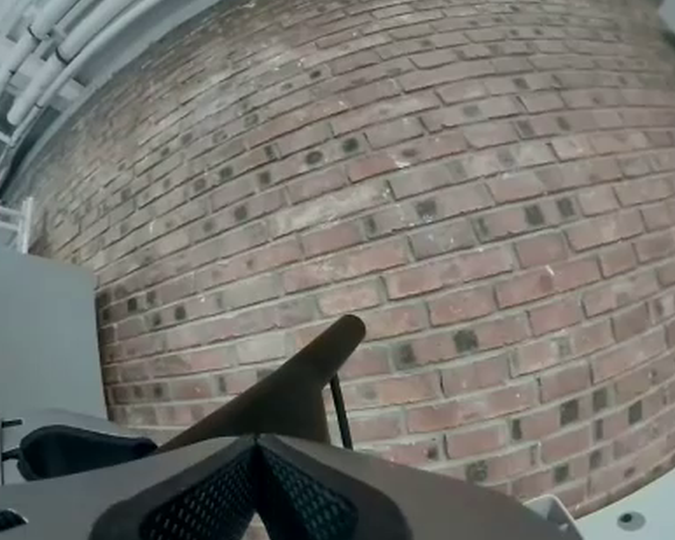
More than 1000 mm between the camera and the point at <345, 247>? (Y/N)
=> N
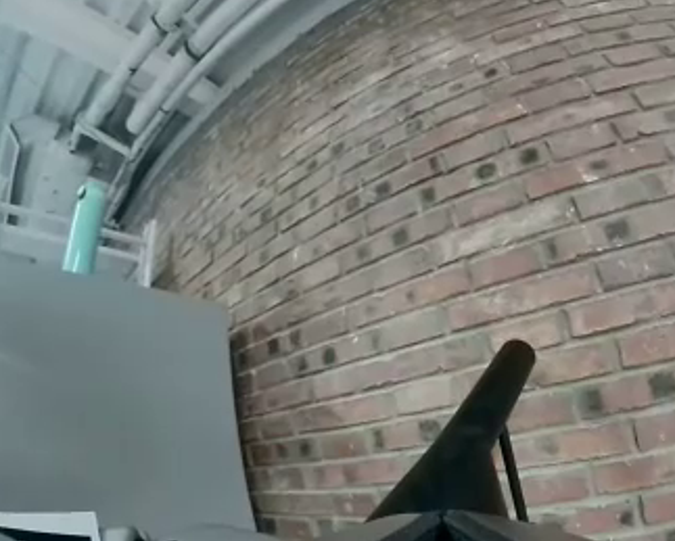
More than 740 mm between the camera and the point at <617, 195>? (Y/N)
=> N
